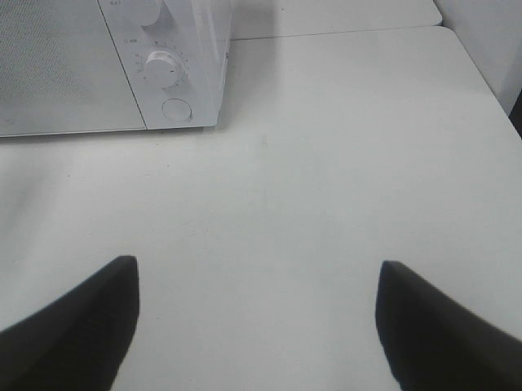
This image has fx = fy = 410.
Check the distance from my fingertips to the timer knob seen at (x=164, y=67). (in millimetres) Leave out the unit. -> 363
